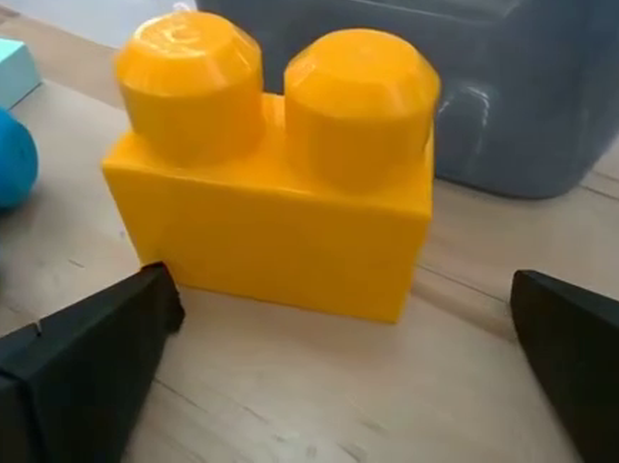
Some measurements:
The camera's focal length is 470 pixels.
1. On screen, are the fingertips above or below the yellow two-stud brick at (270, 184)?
Below
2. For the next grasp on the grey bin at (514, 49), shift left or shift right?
right
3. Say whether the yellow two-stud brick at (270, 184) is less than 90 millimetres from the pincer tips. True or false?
True
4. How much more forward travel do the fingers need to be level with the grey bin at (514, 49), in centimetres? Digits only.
1.3
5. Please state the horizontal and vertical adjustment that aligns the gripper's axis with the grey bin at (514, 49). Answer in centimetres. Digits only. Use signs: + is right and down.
[3.7, -5.3]
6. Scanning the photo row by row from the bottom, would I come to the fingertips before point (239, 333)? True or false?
False
